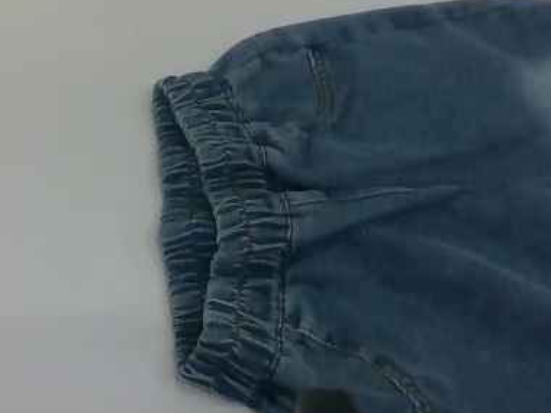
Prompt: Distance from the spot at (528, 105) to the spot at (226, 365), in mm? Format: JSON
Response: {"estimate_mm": 295}

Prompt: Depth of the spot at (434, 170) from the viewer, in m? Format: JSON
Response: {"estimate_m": 0.569}

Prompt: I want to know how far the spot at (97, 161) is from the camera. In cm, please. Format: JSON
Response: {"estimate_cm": 57.0}

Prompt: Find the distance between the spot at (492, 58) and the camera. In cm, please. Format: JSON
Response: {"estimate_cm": 64.7}

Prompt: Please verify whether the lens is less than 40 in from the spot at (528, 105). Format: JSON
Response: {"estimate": true}

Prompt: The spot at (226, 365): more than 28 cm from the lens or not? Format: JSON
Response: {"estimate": true}

